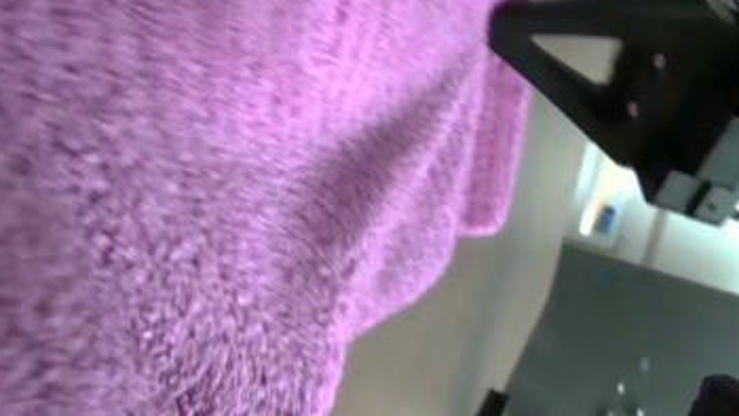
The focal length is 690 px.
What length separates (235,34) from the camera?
127 millimetres

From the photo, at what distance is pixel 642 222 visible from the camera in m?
3.483

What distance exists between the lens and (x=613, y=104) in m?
0.276

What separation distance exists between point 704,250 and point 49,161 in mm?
3738

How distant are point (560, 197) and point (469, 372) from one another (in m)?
0.328

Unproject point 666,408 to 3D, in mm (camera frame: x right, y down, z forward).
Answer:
(1420, 957, 3347)

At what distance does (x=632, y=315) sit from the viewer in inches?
133.03

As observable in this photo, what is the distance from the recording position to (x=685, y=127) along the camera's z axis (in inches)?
10.10

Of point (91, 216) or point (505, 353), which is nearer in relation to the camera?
point (91, 216)

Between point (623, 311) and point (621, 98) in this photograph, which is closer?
point (621, 98)

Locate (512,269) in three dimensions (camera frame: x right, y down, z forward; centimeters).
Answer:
(11.8, 5.0, 57.3)

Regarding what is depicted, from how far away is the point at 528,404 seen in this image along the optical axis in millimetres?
3542

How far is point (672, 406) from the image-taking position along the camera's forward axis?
3336 millimetres

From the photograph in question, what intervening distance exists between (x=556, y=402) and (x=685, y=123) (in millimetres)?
3492

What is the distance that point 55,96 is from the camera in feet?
0.320

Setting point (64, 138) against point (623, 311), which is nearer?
point (64, 138)

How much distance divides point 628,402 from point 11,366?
12.035 ft

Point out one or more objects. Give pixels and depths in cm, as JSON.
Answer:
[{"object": "cloth", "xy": [150, 100], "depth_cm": 11.4}]
